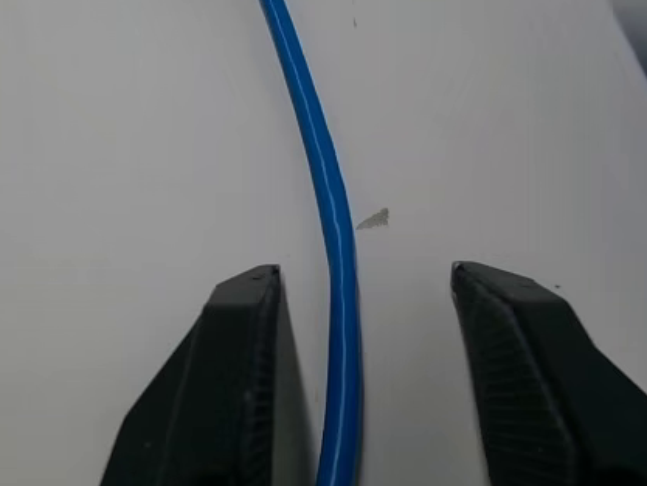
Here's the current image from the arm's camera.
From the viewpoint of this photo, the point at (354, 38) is 0.127 m away.
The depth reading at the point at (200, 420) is 0.065 m.
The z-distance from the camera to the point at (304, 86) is 0.115 m.
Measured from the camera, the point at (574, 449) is 0.062 m away.
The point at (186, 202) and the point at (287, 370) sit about 0.036 m from each other.
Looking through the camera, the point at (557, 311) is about 0.076 m away.
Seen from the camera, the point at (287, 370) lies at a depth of 0.098 m.
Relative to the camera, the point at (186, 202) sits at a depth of 0.111 m.
